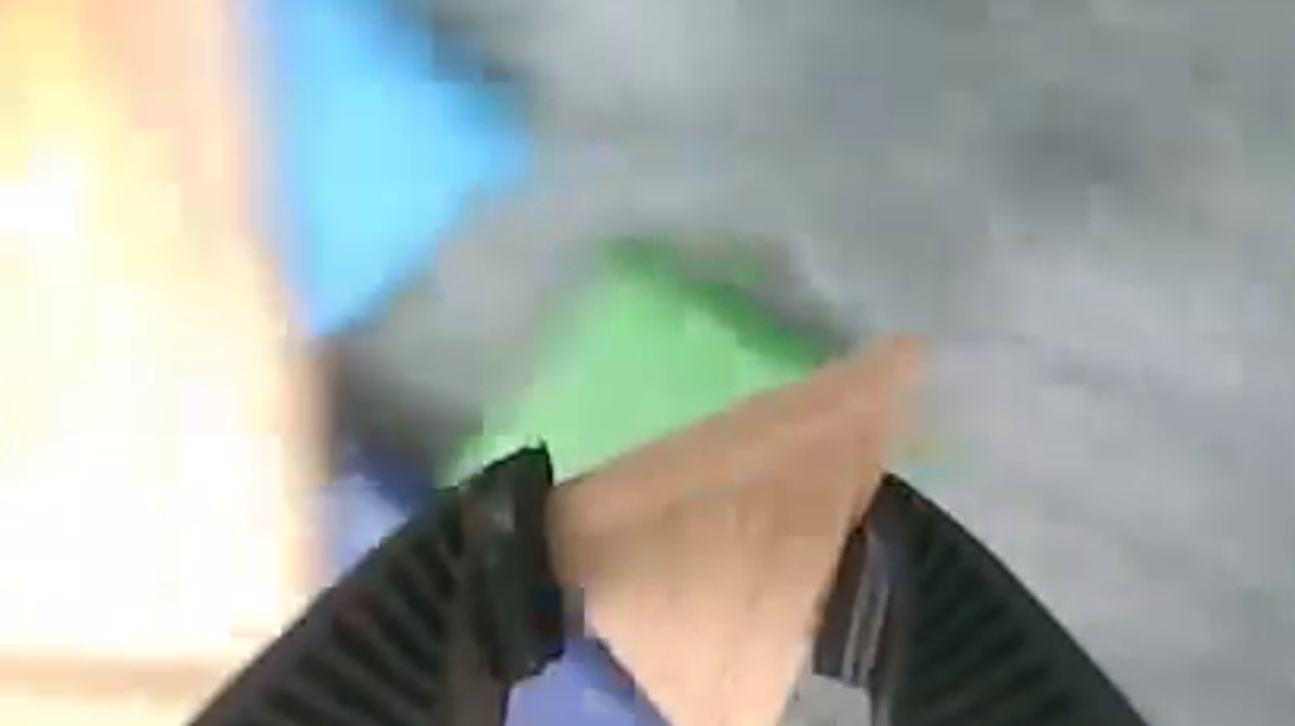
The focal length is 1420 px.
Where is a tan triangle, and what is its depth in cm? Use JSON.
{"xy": [728, 519], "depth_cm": 11.4}
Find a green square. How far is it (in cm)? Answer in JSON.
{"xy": [626, 364], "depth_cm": 15.5}
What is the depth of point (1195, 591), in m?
0.172
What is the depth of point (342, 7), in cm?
14.1
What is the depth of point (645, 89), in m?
0.152
